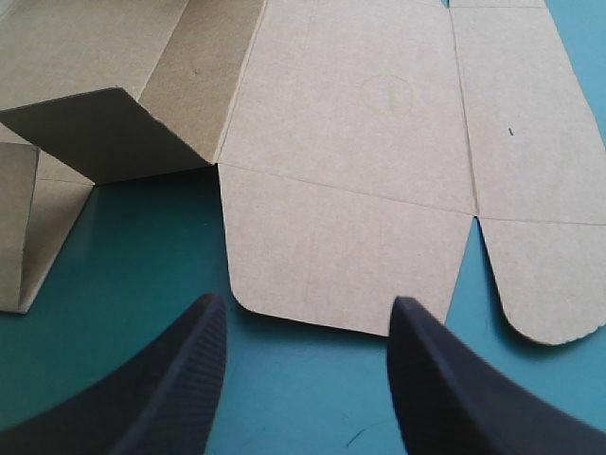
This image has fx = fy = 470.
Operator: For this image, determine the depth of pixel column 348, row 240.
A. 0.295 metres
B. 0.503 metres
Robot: A. 0.295 metres
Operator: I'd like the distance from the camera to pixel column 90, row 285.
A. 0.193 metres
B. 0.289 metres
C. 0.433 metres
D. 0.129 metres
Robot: B. 0.289 metres
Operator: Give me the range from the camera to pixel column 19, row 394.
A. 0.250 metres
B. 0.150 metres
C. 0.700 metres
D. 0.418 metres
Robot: A. 0.250 metres
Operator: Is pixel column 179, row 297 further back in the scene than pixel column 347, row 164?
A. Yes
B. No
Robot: B. No
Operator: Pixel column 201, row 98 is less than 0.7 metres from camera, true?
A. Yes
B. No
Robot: A. Yes
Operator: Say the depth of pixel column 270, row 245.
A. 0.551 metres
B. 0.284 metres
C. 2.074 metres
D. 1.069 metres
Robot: B. 0.284 metres
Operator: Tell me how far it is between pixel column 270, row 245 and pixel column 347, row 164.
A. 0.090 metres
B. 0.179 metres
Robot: A. 0.090 metres
